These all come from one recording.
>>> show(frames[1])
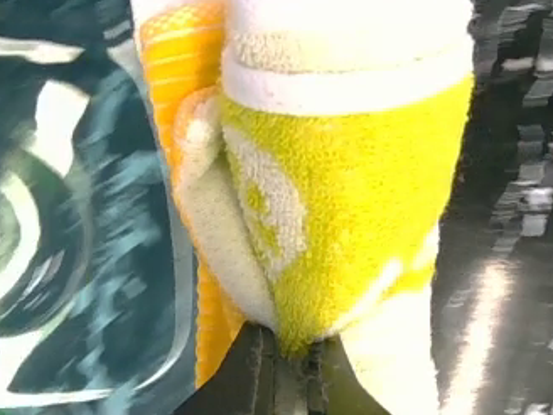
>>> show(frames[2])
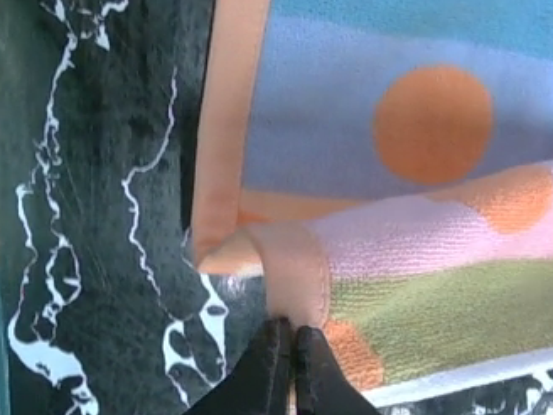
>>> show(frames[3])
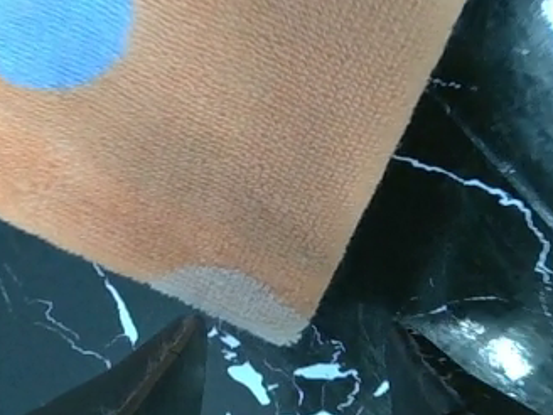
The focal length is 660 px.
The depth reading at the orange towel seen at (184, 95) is 14 cm.
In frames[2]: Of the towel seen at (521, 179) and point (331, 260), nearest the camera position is point (331, 260).
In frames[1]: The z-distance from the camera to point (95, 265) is 31 cm.
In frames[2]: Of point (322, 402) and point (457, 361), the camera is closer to point (322, 402).
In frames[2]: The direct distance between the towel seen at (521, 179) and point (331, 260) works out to 8 cm.
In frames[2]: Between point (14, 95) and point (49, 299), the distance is 7 cm.
